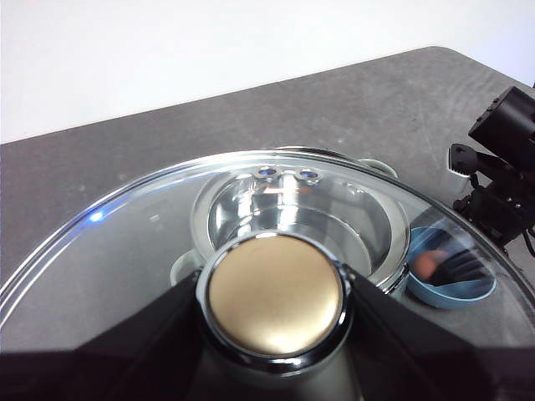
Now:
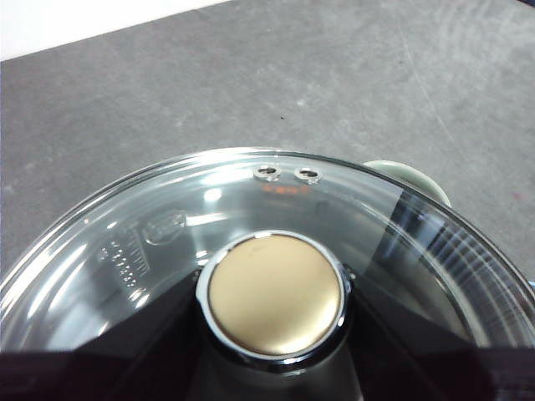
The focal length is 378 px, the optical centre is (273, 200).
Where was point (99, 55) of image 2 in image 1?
[218, 107]
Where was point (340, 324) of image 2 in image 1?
moved
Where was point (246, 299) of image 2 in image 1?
moved
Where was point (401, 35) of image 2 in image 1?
[419, 102]
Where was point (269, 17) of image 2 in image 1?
[326, 88]
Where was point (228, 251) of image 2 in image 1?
moved
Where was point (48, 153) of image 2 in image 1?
[190, 157]
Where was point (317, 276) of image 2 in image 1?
moved
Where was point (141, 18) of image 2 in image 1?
[244, 86]
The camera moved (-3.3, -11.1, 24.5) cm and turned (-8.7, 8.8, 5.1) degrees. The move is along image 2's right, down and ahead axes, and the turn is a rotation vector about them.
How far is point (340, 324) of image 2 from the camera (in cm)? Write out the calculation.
Same point in image 1: it moved, so can't triangulate
Estimated depth ≈ 9.6 cm
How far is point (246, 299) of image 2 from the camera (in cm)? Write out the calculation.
Same point in image 1: it moved, so can't triangulate
Estimated depth ≈ 10.0 cm
